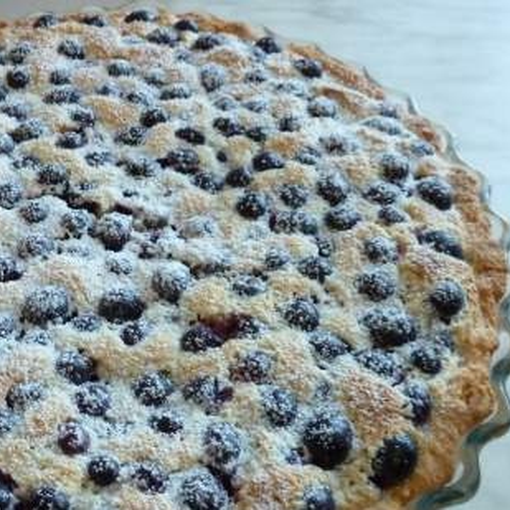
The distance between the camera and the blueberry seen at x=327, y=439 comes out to five hundred seven millimetres.
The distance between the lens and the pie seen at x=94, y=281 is five hundred fifty-four millimetres.
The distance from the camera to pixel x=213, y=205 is five hundred eighty-seven millimetres.
